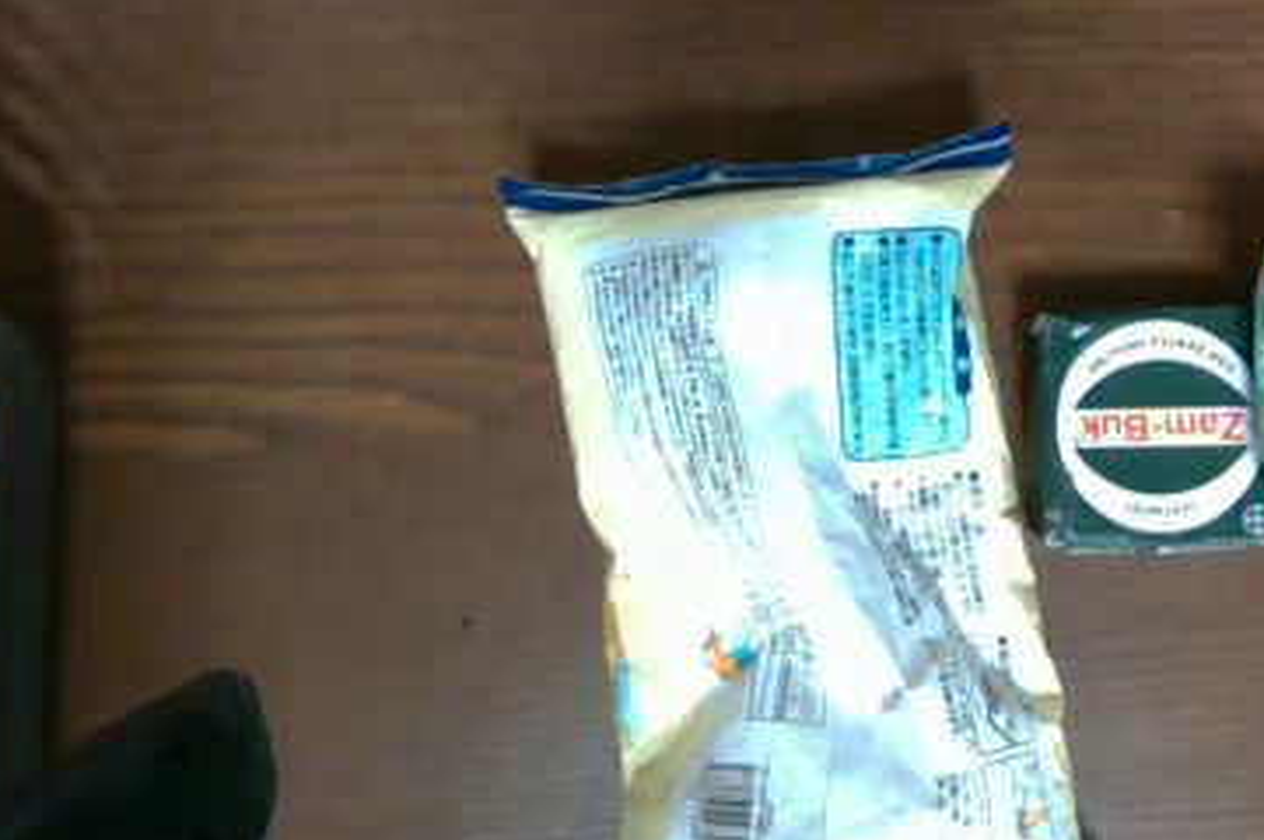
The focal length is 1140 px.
[request] Planning a pinch grasp on the green Zam-Buk box near (1143, 453): how wide is it?
(a) 0.06 meters
(b) 0.10 meters
[reply] a
[request] For this image, determine the depth of the green Zam-Buk box near (1143, 453).
(a) 0.45 meters
(b) 0.68 meters
(c) 0.30 meters
(d) 1.03 meters
[reply] c
